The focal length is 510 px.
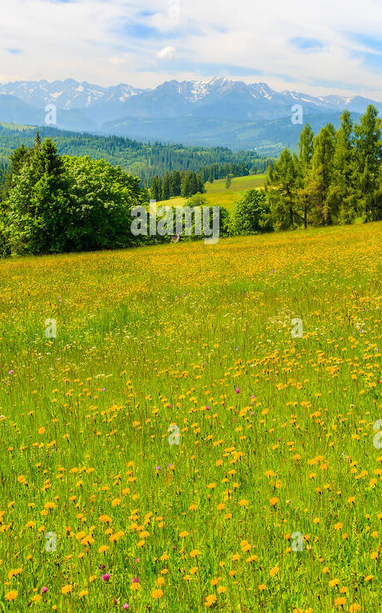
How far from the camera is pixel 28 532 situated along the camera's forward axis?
16.1 feet

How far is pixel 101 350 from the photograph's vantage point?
37.4 ft

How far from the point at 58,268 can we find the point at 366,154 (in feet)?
156

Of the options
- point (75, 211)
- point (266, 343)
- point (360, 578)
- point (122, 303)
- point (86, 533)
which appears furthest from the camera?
point (75, 211)

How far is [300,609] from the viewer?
3.75m

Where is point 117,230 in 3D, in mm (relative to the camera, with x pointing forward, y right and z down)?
(62107, -9145, -9619)

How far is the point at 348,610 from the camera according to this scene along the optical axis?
12.1ft

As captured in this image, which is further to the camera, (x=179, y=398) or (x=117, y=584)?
(x=179, y=398)

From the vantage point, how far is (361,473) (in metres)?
5.31

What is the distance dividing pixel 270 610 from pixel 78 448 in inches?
136

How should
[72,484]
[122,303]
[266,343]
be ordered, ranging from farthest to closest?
[122,303] > [266,343] > [72,484]

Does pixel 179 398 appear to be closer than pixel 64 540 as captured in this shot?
No

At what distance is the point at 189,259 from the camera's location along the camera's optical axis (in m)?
31.2

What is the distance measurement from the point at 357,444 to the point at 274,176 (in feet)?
251

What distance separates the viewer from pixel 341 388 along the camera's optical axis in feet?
24.8

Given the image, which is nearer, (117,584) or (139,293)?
(117,584)

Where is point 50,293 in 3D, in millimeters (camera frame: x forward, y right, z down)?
(20066, -5623, -568)

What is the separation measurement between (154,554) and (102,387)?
4.48 metres

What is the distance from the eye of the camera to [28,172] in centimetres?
5192

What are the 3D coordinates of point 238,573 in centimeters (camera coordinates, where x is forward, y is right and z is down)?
(418, 36, 206)

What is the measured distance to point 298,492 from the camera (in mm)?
5202

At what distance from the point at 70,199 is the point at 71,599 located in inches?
2041

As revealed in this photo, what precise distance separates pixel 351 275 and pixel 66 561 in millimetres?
14972
